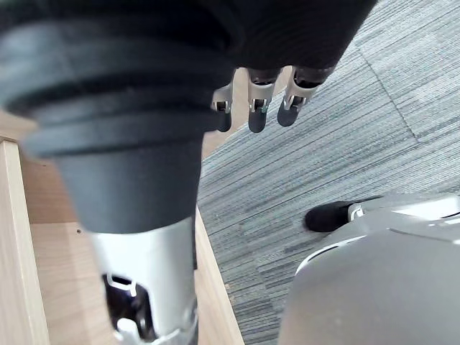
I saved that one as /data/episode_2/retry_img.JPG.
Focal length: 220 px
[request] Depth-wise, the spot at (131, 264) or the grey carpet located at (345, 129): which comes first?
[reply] spot at (131, 264)
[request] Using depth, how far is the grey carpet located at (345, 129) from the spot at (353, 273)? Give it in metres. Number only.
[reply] 0.523
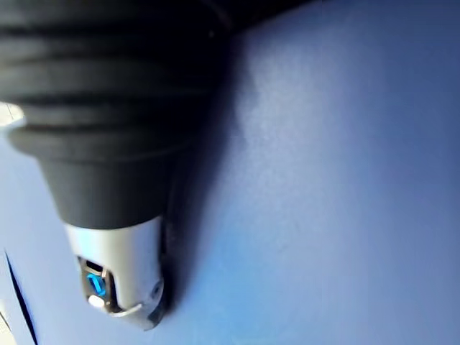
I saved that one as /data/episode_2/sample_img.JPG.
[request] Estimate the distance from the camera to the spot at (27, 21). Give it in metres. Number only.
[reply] 0.103
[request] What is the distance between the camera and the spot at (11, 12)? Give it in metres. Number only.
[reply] 0.106
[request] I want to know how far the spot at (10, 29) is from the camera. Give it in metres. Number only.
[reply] 0.104
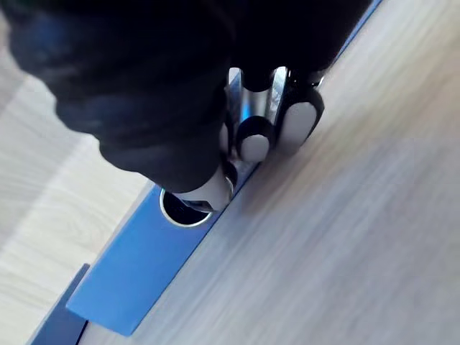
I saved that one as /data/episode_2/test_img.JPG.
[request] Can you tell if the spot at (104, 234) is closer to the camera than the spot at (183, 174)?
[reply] No
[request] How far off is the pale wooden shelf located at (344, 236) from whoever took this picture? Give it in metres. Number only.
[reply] 0.075
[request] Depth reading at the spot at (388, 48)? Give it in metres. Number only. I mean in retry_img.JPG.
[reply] 0.523
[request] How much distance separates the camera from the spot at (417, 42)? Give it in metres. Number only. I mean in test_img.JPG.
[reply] 0.101
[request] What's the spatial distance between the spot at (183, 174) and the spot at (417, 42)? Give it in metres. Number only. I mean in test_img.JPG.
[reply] 0.128
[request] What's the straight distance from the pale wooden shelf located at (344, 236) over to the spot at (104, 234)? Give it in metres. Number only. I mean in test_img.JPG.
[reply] 0.337
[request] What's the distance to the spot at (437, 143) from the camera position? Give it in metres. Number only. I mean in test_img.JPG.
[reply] 0.067
